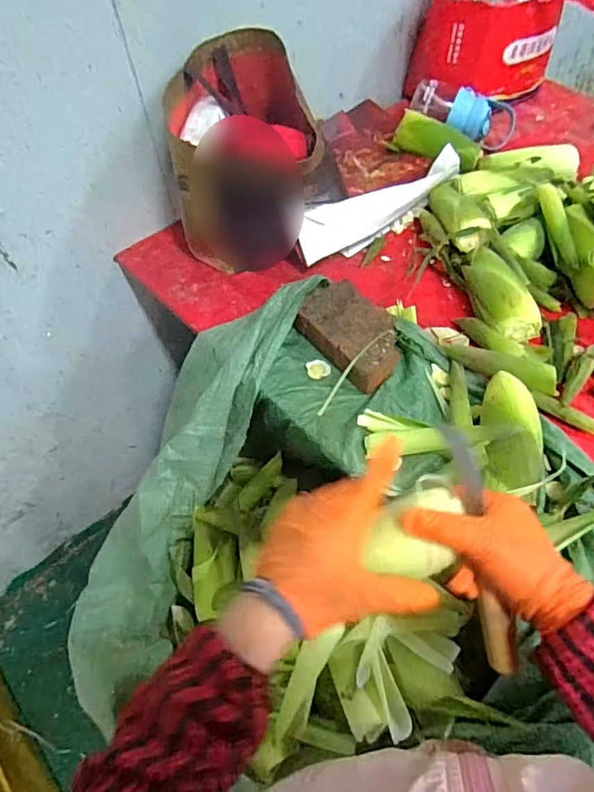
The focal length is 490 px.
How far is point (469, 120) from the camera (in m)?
1.04
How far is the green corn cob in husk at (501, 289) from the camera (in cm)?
78.7
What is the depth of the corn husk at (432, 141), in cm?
102.6
